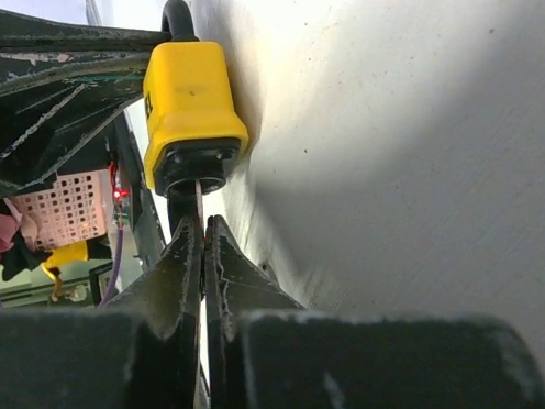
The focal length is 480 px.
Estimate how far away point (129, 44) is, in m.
0.159
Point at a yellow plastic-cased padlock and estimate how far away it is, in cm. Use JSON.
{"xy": [193, 123], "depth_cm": 13.4}
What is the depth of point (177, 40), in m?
0.155
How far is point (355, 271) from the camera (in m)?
0.096
